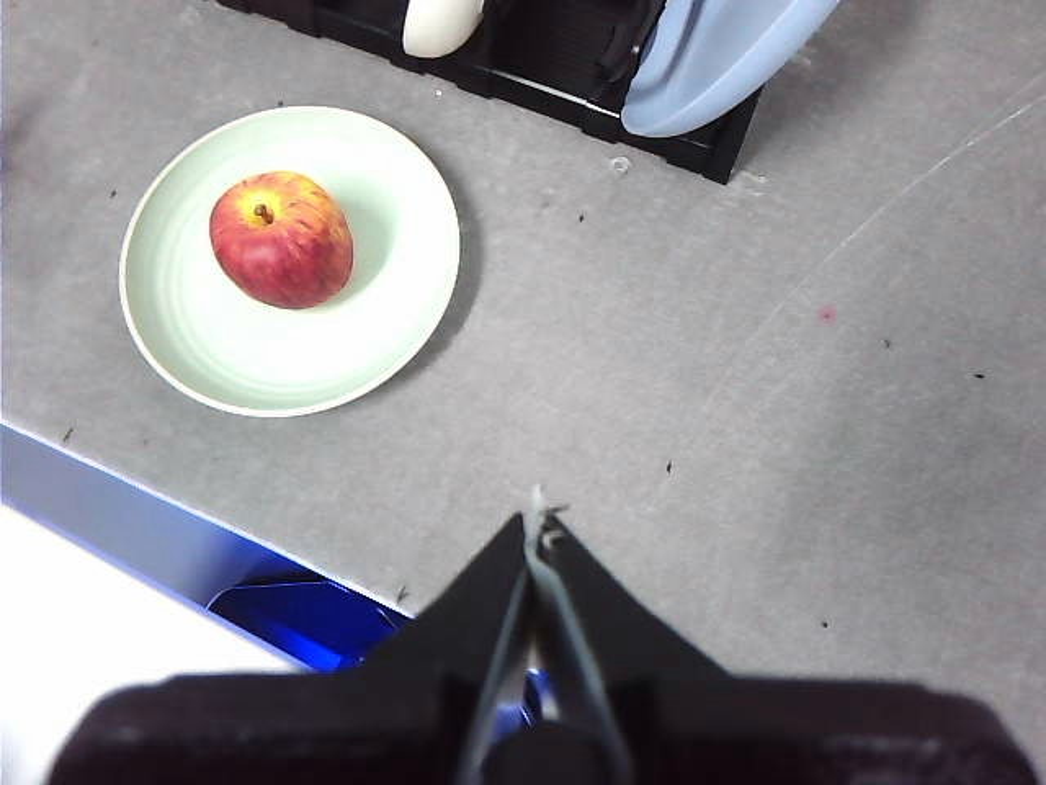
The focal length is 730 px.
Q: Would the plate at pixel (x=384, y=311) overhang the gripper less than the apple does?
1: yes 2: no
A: 2
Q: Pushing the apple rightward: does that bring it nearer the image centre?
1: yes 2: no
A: 1
